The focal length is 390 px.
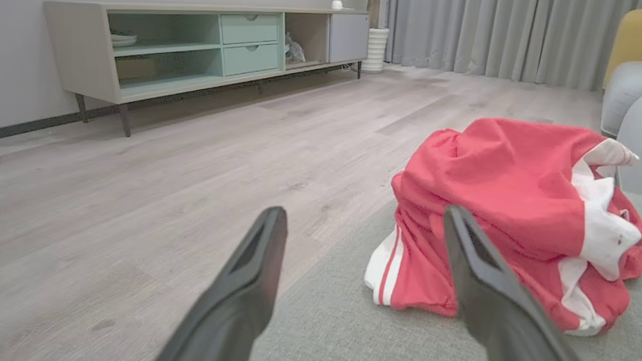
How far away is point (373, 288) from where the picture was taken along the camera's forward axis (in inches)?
11.22

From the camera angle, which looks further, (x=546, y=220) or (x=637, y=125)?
(x=637, y=125)

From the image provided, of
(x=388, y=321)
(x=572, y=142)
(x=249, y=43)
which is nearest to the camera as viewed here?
(x=388, y=321)

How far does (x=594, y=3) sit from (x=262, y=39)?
2.74m

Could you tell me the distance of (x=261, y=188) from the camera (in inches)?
51.47

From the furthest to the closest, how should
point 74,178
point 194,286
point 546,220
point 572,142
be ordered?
point 74,178 > point 194,286 > point 572,142 > point 546,220

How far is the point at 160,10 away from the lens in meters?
1.69

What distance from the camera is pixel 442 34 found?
3.72m

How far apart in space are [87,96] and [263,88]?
1168 mm

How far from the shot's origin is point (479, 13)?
3.48 metres

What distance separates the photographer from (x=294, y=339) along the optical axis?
263 millimetres

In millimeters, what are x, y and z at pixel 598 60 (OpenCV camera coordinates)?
(2339, -1020, 3055)

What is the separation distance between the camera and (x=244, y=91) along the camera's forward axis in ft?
8.52

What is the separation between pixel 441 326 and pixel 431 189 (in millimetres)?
95

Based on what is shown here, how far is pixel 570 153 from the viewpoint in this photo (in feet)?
0.95

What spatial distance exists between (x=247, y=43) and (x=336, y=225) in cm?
138.4

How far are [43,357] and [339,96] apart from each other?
2.15 metres

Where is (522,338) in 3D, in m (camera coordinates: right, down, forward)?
(0.033, 0.026, 0.061)

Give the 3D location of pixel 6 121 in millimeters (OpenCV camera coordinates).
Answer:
(-1268, -241, 1692)

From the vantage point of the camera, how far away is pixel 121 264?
94.4 centimetres

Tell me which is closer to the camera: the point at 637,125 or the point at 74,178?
the point at 637,125

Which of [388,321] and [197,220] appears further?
[197,220]

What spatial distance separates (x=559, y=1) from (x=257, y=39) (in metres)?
2.63
